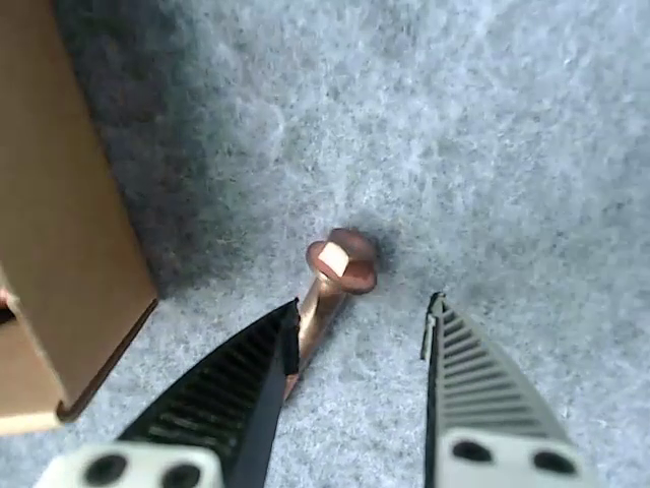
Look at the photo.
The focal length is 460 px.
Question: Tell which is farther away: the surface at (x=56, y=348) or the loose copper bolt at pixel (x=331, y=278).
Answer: the loose copper bolt at pixel (x=331, y=278)

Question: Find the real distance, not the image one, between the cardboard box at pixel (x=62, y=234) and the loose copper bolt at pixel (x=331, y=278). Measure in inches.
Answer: 2.5 inches

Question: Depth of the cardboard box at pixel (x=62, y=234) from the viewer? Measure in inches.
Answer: 4.1 inches

